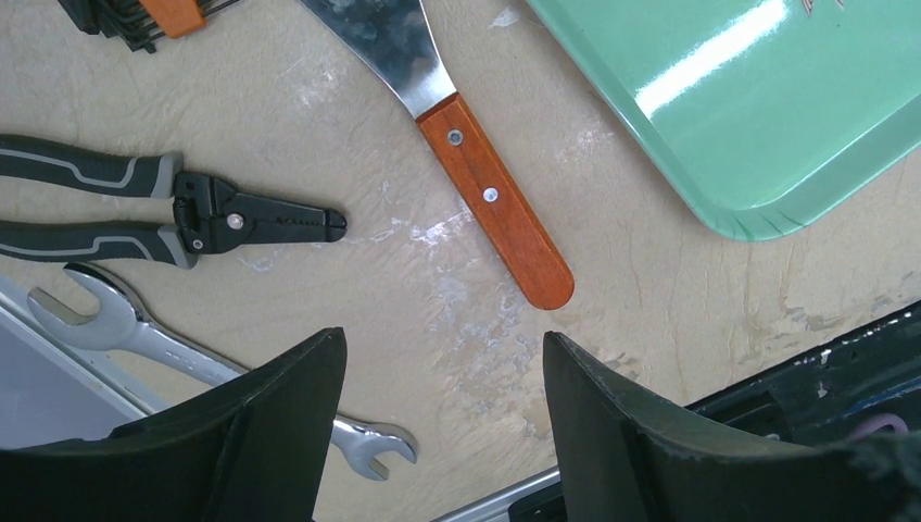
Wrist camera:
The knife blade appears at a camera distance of 191 millimetres.
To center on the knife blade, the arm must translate left.
